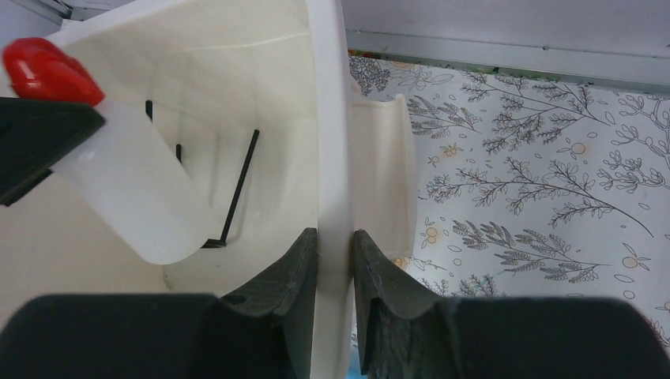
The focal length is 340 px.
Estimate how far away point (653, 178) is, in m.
0.243
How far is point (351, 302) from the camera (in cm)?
13.5
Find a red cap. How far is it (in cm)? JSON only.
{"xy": [47, 74], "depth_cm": 16.2}
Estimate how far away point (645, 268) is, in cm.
23.9
